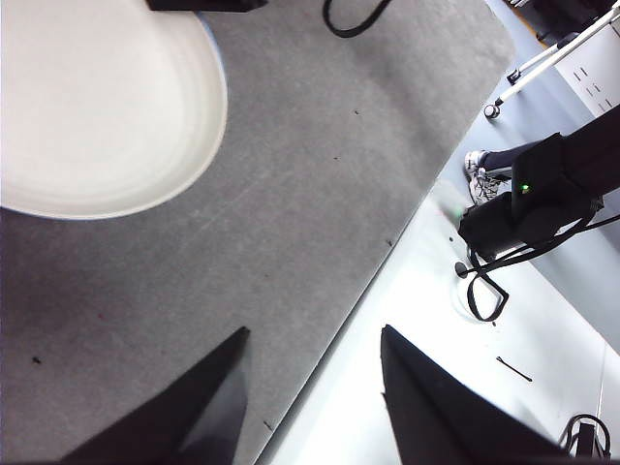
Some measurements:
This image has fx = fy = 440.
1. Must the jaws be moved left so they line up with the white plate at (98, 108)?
Yes.
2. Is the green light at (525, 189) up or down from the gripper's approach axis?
down
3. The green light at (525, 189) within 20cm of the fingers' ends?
No.
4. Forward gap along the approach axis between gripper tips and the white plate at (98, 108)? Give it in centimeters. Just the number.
19.9
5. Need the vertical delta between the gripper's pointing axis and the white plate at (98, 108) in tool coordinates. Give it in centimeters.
up: 4.6
